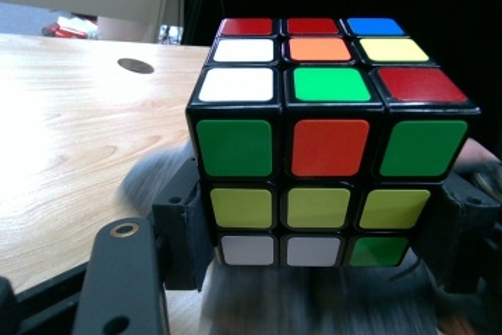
To fit around the colour puzzle cube, the fingers should spread 6.2 cm.
The range from the camera to the colour puzzle cube is 6.5 cm.
